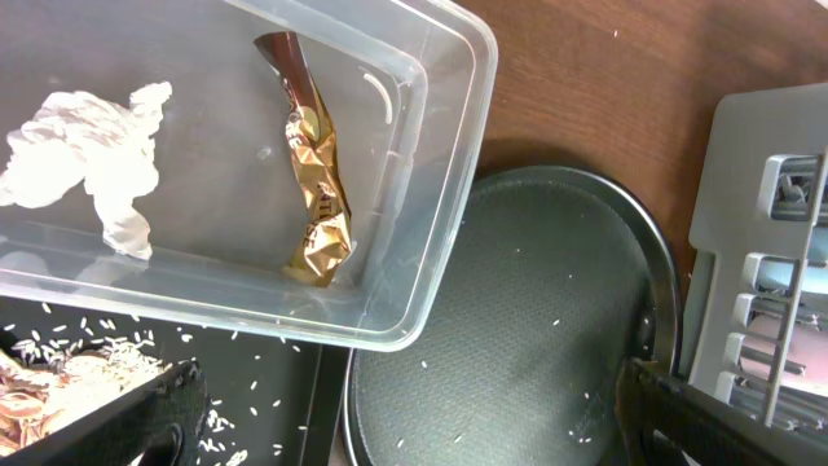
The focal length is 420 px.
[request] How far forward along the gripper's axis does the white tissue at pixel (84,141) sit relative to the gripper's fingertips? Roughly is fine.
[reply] 0.14 m
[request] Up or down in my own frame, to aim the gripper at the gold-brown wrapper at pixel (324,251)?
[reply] down
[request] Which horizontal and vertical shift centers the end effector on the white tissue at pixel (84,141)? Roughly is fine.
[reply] left 0.17 m / up 0.02 m
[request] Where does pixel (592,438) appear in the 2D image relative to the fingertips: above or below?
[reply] below
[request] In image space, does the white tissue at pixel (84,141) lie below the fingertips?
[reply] nope
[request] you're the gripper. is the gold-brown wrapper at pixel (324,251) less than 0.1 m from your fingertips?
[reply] nope
